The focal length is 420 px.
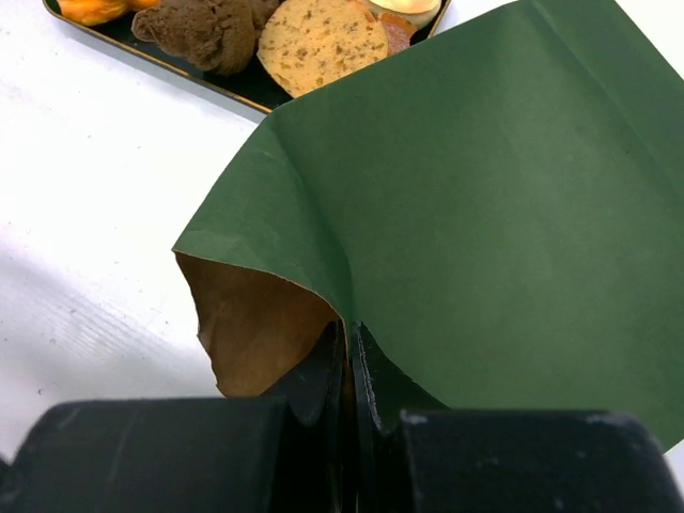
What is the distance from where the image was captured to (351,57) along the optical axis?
11.65 inches

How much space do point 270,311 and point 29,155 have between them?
0.332 metres

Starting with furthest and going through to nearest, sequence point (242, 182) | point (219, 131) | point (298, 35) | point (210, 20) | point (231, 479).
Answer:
point (219, 131) > point (298, 35) > point (210, 20) > point (242, 182) > point (231, 479)

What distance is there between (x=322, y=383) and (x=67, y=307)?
0.304m

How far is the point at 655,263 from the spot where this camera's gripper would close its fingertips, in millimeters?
134

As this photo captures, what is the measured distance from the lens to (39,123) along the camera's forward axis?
346 millimetres

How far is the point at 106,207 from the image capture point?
0.329 meters

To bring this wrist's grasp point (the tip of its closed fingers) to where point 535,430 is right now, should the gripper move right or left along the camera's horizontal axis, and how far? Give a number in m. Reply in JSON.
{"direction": "right", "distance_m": 0.016}

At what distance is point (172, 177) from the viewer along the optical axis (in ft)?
1.093

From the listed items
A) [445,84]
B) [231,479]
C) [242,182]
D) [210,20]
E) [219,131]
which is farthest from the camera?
[219,131]

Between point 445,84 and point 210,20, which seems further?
point 210,20

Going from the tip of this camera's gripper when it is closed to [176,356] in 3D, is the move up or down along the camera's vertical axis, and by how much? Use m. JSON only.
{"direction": "down", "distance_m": 0.050}

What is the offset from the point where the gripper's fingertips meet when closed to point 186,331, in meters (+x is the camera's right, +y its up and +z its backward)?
(-0.119, -0.032, -0.158)

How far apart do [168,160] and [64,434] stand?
0.342m

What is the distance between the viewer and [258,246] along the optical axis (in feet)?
0.343

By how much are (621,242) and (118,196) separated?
33.9 centimetres

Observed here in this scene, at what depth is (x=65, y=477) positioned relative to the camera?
0.030 m

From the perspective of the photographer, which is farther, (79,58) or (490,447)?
(79,58)

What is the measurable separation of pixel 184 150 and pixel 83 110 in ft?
0.317

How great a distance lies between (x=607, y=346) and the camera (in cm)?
16.7

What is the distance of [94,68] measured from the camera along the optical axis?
0.356 m

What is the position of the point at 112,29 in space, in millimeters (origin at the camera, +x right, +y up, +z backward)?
(-204, 201, -356)

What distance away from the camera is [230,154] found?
0.337 m

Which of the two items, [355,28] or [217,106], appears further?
[217,106]

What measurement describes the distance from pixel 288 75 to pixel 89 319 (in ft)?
0.772

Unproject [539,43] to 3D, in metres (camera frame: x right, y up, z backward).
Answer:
(0.079, 0.092, -0.175)

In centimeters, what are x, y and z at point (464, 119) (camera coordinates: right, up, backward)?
(4.5, 5.7, -16.5)
